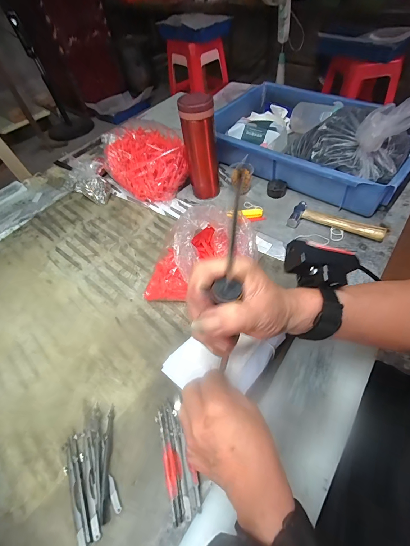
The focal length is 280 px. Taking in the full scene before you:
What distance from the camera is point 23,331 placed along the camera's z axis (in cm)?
43.5

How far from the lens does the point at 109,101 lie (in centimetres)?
240.3

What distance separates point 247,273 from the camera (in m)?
0.208

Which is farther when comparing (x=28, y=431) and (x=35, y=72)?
(x=35, y=72)

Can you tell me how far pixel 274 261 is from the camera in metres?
0.454

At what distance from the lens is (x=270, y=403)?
1.062 ft

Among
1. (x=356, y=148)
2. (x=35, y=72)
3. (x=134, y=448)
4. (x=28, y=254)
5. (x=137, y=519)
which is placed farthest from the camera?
(x=35, y=72)

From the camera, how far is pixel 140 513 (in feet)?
0.948

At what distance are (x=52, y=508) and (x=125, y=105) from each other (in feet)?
9.037

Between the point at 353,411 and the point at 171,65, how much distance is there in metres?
2.459

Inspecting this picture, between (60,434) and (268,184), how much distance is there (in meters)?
0.532

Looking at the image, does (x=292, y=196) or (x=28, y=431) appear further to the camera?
(x=292, y=196)

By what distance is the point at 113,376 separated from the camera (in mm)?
375

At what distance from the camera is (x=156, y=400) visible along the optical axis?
352mm

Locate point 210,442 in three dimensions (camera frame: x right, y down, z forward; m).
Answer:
(0.006, 0.140, 0.234)

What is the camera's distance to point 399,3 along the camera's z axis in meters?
1.507

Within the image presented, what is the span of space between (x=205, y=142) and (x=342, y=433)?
479 millimetres

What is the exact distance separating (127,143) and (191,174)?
15.8 centimetres

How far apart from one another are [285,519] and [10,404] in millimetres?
350

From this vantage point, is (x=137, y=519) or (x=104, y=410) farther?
(x=104, y=410)

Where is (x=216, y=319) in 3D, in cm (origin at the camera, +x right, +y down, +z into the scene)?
(0.9, 3.1, 18.9)

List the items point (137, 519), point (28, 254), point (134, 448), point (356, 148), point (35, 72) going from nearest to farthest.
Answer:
point (137, 519), point (134, 448), point (356, 148), point (28, 254), point (35, 72)

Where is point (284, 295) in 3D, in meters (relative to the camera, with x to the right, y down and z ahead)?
(0.067, 0.018, 0.229)
